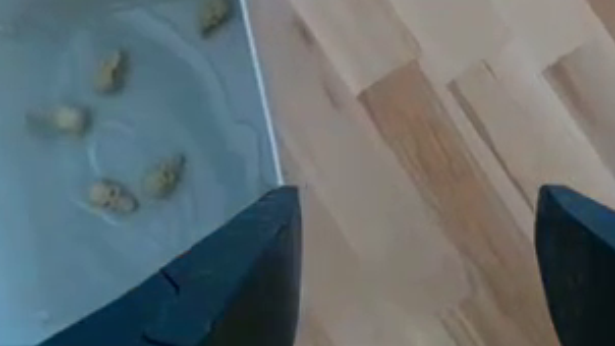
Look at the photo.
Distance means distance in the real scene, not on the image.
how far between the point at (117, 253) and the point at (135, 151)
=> 2.1 in.
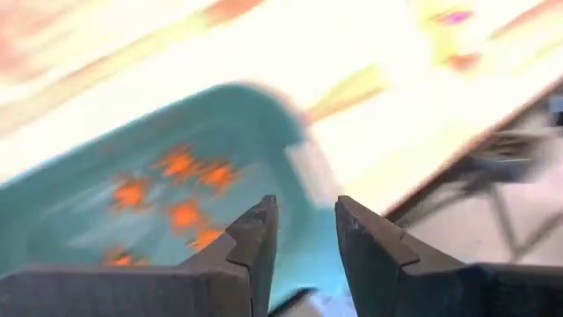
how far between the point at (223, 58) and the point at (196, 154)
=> 2.8 in.
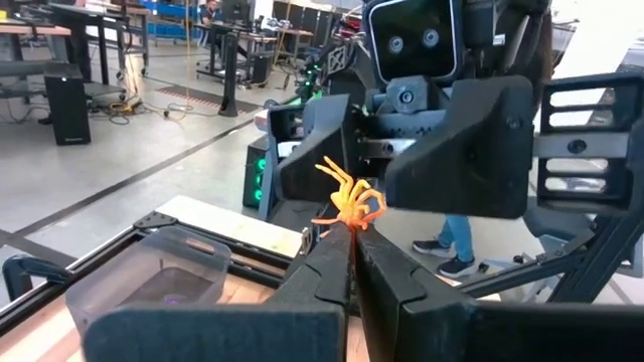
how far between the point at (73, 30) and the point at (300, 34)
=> 123.3 in.
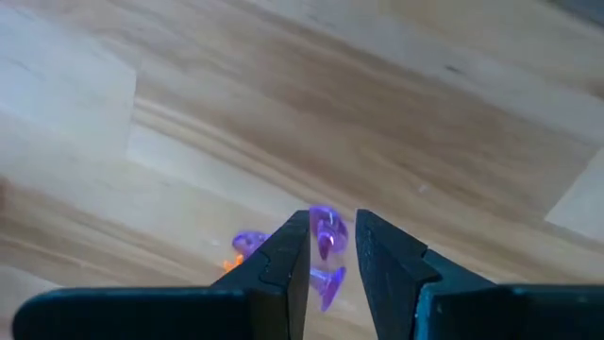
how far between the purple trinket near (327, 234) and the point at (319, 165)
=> 1.3 in.
